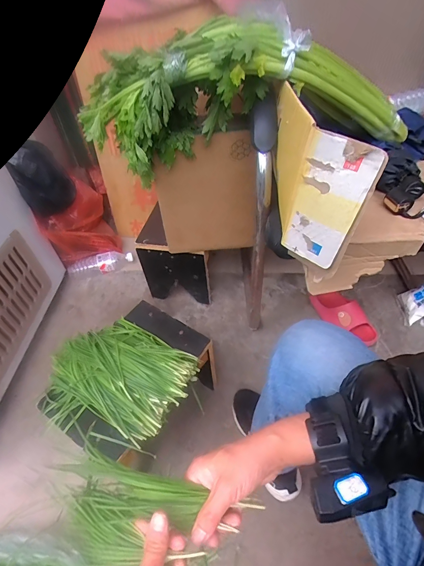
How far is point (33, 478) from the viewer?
0.779m

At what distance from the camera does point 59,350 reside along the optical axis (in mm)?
639

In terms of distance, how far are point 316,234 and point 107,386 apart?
443 millimetres

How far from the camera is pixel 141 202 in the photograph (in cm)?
119.2

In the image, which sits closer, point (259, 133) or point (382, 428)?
point (382, 428)

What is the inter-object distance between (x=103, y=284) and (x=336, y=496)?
3.234 feet

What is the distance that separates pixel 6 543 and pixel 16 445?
26.4cm

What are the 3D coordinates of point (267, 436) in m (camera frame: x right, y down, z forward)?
(0.059, 0.163, 0.339)

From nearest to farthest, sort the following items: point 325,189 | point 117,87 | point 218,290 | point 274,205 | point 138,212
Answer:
point 325,189 → point 117,87 → point 274,205 → point 218,290 → point 138,212

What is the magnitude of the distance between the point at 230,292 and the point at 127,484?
2.729ft

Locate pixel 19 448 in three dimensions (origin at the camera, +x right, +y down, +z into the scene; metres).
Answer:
(-0.494, 0.423, 0.819)

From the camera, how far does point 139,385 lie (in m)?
0.559

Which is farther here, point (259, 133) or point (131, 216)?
point (131, 216)

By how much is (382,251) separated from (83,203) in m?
0.885

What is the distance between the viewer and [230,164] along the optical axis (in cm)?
68.2

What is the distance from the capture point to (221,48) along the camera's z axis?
462 mm

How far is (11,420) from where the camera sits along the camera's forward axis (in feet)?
2.803

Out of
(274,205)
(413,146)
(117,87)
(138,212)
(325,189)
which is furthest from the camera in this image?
(138,212)

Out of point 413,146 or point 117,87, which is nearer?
point 117,87

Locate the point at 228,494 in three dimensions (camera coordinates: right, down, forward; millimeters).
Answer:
(16, 204, 309)

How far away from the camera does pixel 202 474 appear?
0.328 m

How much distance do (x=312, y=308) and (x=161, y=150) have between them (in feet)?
2.163

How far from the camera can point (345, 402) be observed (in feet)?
1.117
